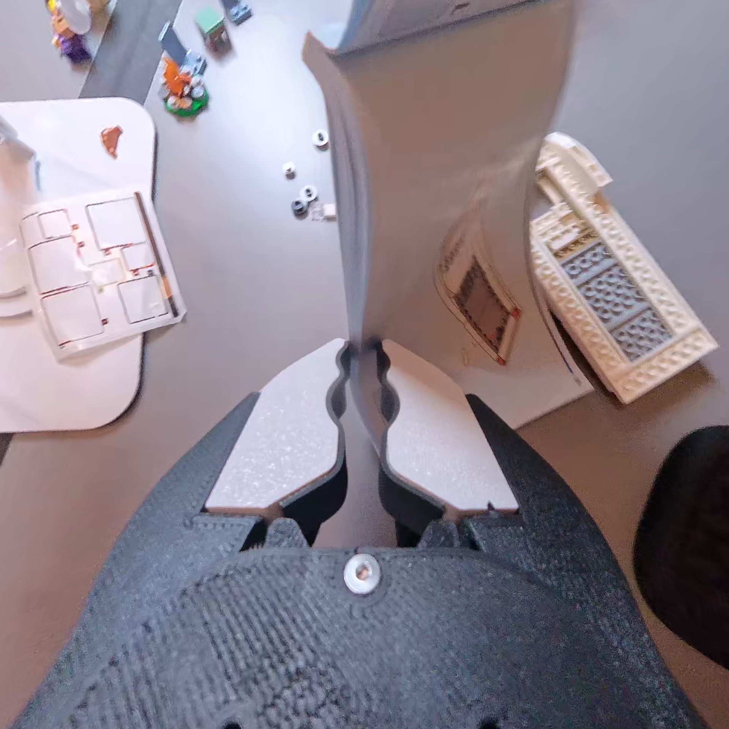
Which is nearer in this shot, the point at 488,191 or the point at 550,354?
the point at 488,191

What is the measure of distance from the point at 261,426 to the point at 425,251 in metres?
0.11

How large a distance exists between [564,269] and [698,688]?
0.24 metres

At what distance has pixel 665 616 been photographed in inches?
6.40

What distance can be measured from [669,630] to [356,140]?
0.29 metres

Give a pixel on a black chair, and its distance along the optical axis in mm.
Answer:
(686, 552), 160 mm

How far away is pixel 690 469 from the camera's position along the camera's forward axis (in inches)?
6.68

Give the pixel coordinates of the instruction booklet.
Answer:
(434,158)

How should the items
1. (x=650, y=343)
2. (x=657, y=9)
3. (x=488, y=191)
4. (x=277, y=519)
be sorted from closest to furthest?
(x=277, y=519), (x=488, y=191), (x=650, y=343), (x=657, y=9)

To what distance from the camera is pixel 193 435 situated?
0.621 feet

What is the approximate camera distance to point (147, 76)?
221 millimetres

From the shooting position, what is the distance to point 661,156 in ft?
0.68

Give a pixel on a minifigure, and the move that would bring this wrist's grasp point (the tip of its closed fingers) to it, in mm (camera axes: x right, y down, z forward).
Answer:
[69,43], offset (-208, -217, 71)

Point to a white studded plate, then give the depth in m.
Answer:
(615,300), 0.184 m

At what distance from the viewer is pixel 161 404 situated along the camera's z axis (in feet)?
0.63

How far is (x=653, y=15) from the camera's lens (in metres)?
0.22

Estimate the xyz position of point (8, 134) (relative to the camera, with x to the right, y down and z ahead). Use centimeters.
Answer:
(-22.5, -14.5, 19.3)

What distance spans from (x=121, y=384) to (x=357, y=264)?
0.17 metres

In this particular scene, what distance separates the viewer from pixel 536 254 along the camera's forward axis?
7.46 inches

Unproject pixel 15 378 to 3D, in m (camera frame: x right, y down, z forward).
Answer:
(-0.218, 0.009, 0.191)

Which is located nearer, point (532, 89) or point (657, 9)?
point (532, 89)

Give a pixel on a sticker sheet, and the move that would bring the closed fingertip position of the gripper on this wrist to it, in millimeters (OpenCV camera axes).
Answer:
(98,268), offset (-169, -52, 50)
